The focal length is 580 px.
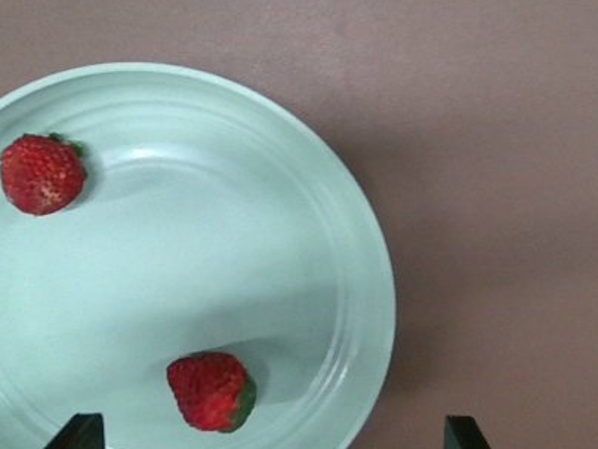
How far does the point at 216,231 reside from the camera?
239 millimetres

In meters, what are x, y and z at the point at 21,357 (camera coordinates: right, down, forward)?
(-0.118, 0.057, 0.247)

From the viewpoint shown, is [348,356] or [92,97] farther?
[348,356]

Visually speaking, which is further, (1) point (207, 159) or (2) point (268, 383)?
(2) point (268, 383)

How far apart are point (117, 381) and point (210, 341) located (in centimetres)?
4.4

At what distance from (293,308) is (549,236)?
117 mm

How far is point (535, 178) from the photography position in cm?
24.4

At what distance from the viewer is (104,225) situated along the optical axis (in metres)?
0.239

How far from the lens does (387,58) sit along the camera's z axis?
23.4 cm

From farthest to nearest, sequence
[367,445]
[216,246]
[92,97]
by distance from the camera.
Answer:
[367,445] > [216,246] > [92,97]

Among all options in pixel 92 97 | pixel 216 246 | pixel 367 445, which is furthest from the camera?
pixel 367 445

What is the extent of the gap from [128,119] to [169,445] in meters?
0.143

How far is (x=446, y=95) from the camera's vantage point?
23.7cm

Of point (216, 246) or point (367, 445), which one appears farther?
point (367, 445)

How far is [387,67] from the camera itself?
0.770ft

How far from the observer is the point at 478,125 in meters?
0.240

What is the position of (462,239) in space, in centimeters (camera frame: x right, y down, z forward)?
(7.2, 0.6, 24.9)

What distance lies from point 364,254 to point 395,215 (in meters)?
0.027

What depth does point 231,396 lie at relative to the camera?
0.235 metres

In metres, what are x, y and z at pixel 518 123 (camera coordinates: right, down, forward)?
(0.093, -0.043, 0.239)

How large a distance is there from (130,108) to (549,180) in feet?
0.580

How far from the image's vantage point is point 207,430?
23.7cm

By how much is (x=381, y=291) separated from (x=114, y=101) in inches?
5.08
